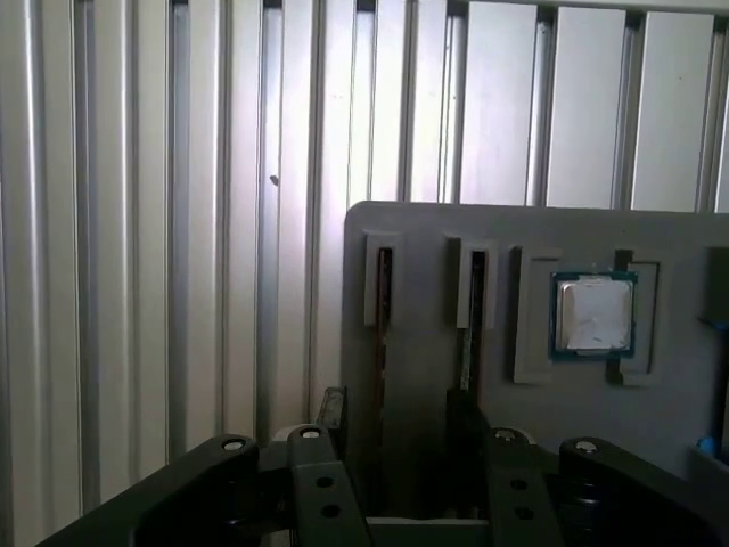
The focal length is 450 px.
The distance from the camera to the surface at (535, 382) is 0.190 m.
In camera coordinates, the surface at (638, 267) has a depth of 0.188 m.
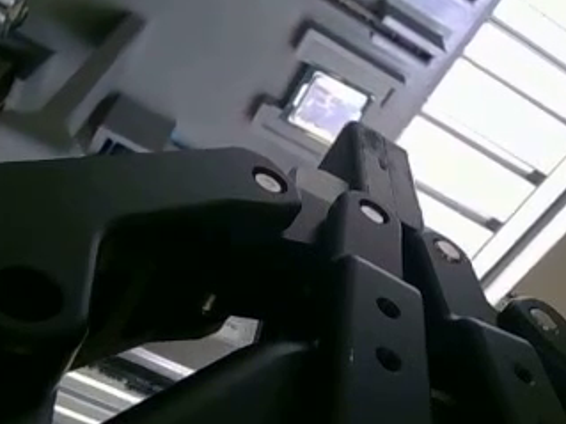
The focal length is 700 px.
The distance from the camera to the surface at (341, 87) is 0.352 m.
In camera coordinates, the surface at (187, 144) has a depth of 0.391 m.
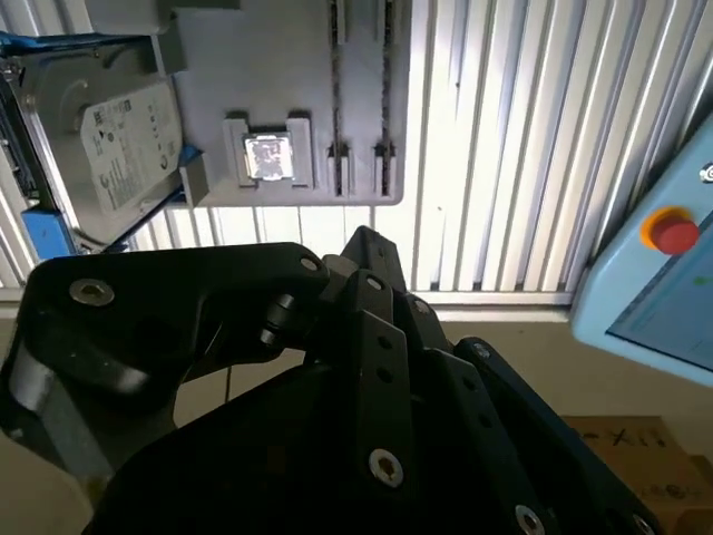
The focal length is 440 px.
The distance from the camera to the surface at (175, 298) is 0.080 m.
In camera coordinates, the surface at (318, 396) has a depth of 0.080 m.
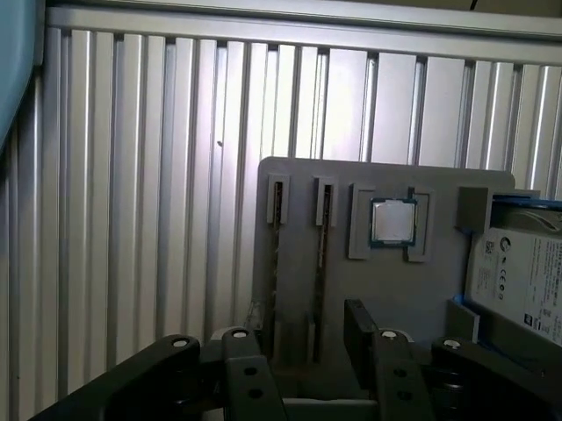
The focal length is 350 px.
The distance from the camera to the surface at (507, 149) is 0.282 m.
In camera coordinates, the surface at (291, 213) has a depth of 0.272 m.
